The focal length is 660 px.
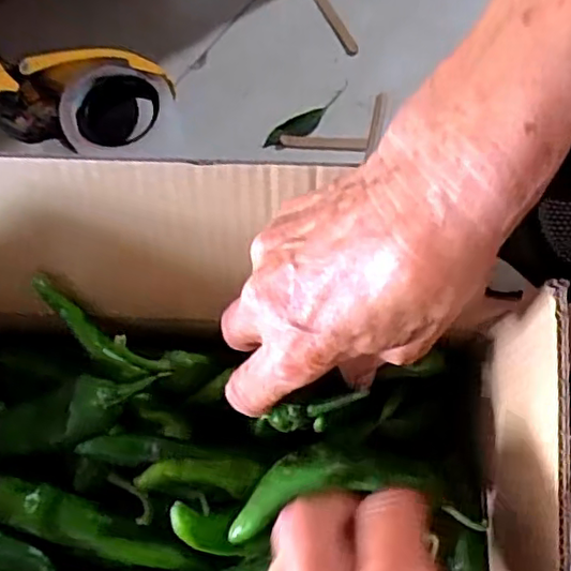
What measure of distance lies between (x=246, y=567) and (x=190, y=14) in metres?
0.79

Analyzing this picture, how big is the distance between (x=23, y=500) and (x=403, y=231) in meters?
0.24

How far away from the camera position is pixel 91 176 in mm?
291

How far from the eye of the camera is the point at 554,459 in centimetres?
22.5

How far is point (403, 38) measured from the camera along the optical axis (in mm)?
795

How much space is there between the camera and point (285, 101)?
2.486 ft

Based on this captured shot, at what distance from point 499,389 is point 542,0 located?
6.59 inches

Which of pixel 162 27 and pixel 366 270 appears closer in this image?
pixel 366 270

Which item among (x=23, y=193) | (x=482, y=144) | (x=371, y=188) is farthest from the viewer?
(x=23, y=193)

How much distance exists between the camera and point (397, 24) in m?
0.80

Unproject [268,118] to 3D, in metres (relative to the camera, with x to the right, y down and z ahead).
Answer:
(-0.019, -0.187, 0.753)

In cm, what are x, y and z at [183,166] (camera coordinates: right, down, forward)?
(-4.3, -5.0, 28.5)

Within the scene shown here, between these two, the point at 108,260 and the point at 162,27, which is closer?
the point at 108,260

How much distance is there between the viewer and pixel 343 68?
30.19 inches

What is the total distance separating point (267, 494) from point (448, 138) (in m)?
0.16

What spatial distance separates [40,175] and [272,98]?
0.51 metres

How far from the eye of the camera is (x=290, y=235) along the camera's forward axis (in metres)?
0.25

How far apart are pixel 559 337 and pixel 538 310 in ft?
0.07

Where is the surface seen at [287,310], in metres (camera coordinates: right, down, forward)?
(0.001, 0.009, 0.238)

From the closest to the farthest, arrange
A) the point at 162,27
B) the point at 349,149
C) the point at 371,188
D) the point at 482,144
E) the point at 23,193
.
the point at 482,144, the point at 371,188, the point at 23,193, the point at 349,149, the point at 162,27

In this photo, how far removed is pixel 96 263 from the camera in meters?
0.32

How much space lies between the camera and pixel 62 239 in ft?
1.03

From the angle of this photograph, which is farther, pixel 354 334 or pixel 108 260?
pixel 108 260
